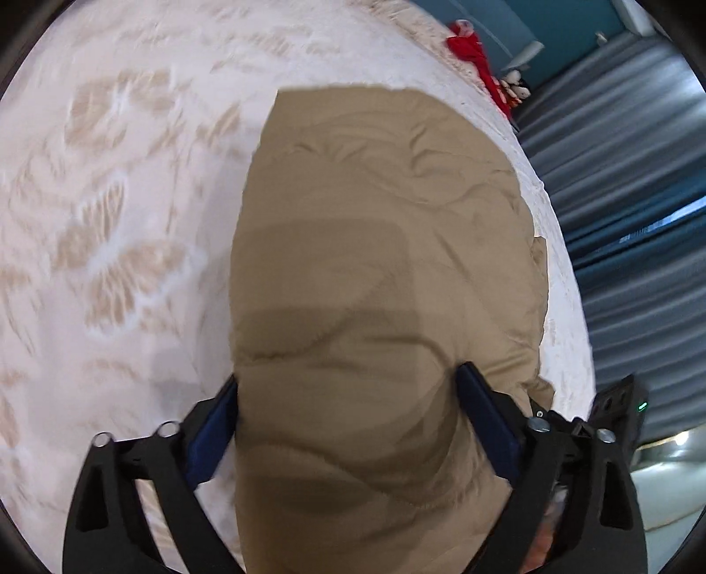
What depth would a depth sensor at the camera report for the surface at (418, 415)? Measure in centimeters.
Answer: 8.8 centimetres
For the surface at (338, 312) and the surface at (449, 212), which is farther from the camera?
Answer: the surface at (449, 212)
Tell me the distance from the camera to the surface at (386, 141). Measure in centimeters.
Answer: 12.6 centimetres
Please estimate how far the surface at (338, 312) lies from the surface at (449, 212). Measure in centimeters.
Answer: 7.8 centimetres
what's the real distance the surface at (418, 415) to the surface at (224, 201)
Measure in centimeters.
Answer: 17.9 centimetres
